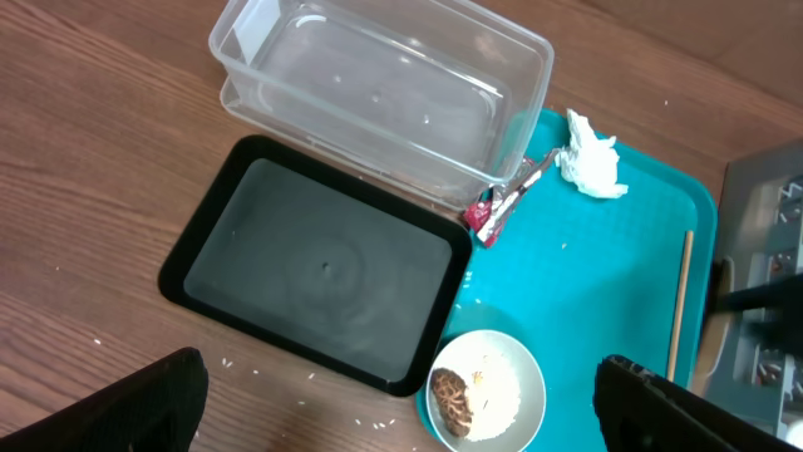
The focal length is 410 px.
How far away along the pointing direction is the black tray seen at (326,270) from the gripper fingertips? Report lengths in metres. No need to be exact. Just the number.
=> 0.30
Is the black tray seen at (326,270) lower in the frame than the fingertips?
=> no
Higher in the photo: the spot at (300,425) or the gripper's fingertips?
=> the gripper's fingertips
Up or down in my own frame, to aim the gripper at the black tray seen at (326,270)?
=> down
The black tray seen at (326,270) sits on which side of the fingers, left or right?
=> left
